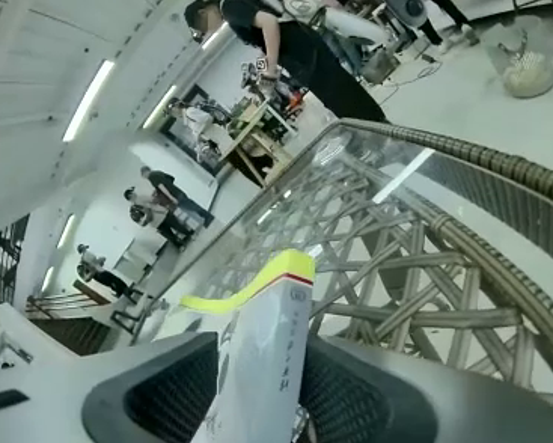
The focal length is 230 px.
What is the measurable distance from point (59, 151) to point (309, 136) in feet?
13.275

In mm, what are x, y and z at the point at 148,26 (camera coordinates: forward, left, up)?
(2333, 1754, 2775)

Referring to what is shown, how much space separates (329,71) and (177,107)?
1906 mm

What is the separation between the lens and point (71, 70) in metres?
1.844

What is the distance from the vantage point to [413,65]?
1860 mm

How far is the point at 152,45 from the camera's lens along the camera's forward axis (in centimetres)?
290.2

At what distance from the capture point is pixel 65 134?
7.006ft

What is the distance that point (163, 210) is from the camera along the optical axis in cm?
413.5

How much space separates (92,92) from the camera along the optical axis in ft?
6.708

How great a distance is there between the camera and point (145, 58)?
9.877 ft

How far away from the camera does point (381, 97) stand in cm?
198.7

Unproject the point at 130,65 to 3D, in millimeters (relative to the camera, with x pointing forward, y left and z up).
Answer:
(2809, 2299, 2524)

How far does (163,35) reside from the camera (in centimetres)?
290.6

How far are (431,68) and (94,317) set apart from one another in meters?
3.951

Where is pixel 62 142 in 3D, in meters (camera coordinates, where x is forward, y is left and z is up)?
(2.690, 3.433, 1.304)

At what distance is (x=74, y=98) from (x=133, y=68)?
1.160 m
